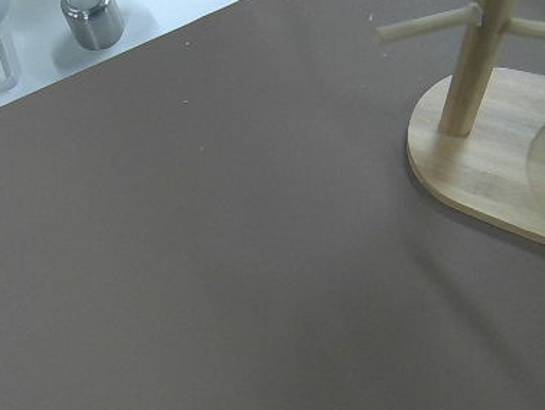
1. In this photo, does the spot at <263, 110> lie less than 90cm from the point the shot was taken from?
Yes
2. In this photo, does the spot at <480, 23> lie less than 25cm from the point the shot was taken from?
No
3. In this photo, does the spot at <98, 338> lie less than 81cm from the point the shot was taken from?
Yes
